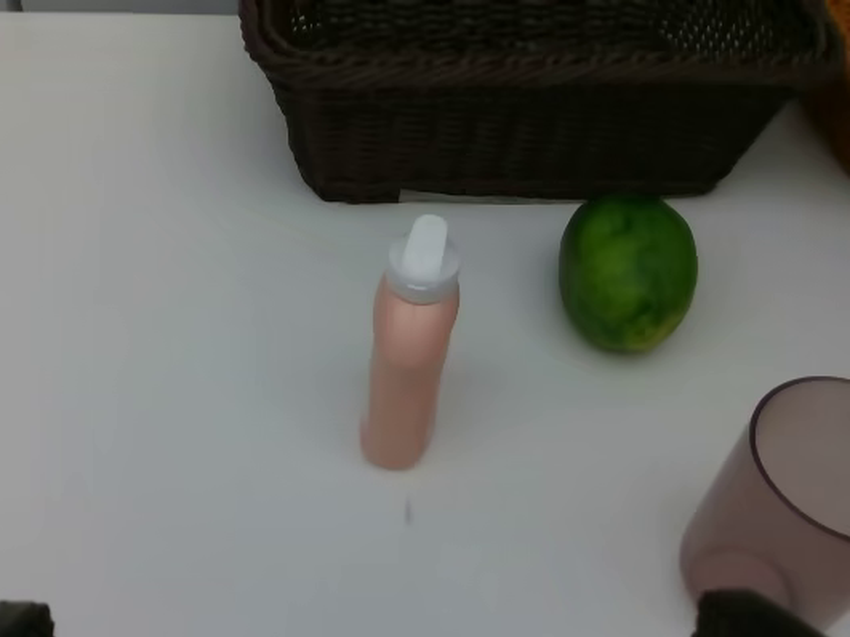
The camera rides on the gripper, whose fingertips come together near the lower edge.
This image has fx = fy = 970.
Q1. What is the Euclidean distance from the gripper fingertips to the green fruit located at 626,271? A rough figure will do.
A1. 35 cm

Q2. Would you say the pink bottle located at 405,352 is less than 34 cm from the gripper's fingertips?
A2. Yes

